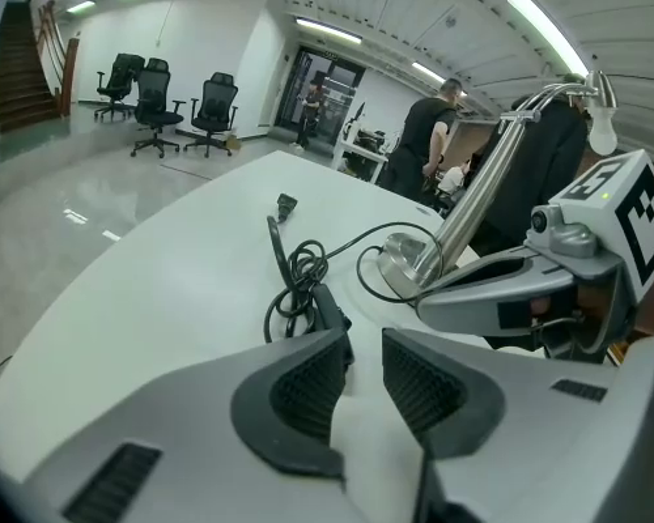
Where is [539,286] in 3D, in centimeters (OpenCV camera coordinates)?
(12.5, 2.0, 7.8)

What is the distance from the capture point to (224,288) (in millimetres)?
165

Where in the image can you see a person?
(421, 145)

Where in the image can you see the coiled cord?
(300, 284)

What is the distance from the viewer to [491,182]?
15.9cm

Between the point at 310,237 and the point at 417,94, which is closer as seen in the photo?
the point at 310,237

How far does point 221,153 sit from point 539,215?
3379 mm

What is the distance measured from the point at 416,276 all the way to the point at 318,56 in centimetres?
567.8

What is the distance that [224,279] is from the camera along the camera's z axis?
172 mm

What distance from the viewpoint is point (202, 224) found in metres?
0.214

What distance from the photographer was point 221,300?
0.156 m

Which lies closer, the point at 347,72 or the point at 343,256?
the point at 343,256

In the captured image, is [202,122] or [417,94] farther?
[417,94]

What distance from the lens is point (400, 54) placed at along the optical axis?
7.139 ft

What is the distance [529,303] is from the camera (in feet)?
0.268

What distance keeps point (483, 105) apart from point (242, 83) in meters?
4.571

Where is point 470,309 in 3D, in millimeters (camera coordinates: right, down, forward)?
(90, 34, 106)

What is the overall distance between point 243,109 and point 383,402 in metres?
4.224

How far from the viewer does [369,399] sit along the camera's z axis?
12.6cm
